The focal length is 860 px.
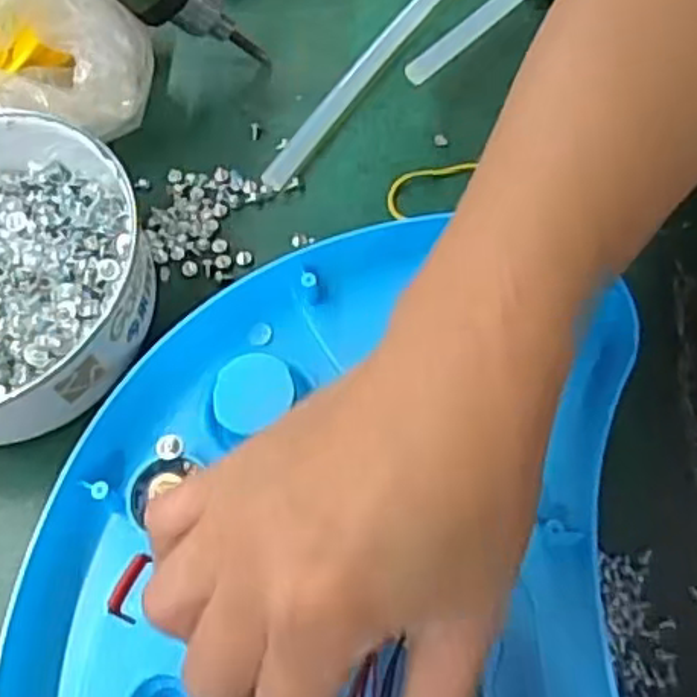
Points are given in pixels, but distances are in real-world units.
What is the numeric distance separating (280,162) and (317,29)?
0.09 m

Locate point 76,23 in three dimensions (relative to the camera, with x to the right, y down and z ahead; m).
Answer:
(-0.125, -0.150, 0.379)

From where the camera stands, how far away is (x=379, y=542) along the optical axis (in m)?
0.22

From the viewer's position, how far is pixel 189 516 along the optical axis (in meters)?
0.27

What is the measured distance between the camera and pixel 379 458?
0.22 m

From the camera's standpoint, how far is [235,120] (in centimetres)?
43.5

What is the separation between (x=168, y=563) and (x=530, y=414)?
4.56 inches

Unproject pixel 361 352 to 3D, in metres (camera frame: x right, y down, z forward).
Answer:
(0.005, 0.001, 0.359)

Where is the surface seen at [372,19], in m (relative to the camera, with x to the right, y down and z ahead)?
(0.013, -0.180, 0.452)

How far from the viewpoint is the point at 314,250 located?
1.123 feet

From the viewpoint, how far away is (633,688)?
1.042 feet

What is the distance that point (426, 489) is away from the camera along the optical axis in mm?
221

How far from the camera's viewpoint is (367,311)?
35.6 centimetres

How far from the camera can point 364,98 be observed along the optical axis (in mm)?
431
